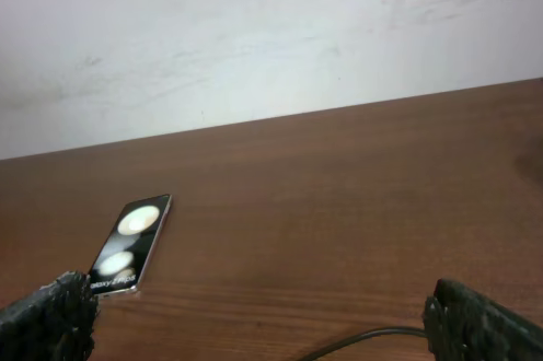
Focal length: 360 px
the phone @ x=117, y=269 depth value: 382 millimeters
left or right the phone @ x=117, y=269: Left
